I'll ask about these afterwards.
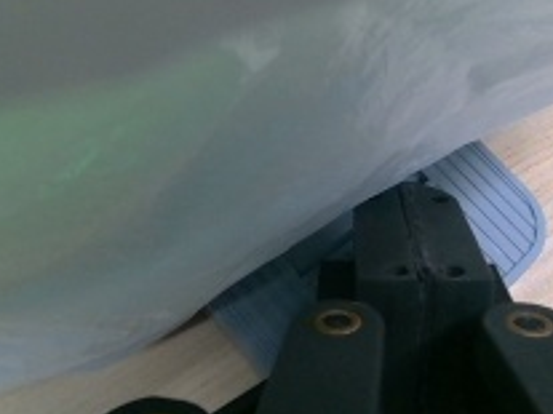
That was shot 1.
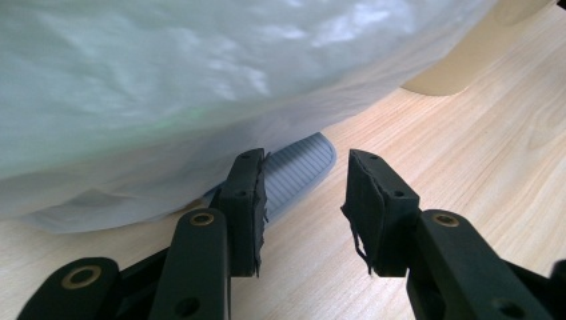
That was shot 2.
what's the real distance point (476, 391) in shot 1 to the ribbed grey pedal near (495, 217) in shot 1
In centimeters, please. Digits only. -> 5.5
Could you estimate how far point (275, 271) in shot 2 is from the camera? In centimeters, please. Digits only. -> 14.0
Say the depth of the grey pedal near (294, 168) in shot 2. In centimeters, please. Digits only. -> 17.0
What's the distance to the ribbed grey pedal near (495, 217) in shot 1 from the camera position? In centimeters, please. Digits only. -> 12.0
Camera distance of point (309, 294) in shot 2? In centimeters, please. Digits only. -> 13.7
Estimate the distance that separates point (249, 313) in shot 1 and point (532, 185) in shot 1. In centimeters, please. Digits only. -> 7.7
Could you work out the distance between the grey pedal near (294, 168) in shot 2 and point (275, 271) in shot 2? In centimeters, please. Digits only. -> 5.8
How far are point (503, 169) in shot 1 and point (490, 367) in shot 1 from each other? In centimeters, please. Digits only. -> 7.1
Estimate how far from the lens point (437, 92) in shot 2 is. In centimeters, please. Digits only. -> 25.3
